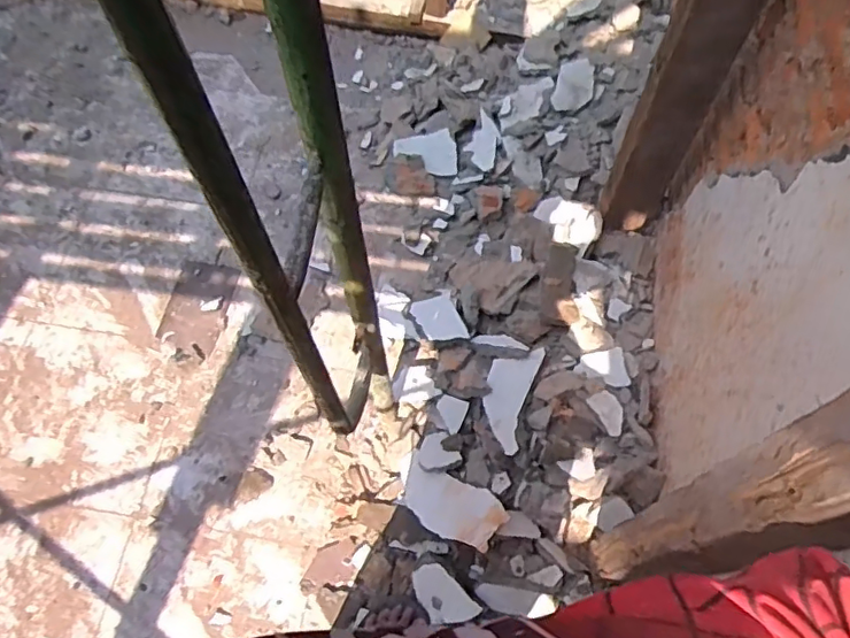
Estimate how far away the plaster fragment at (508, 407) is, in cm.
139.4
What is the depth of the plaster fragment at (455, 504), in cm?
133.4
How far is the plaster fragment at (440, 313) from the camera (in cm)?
149.8
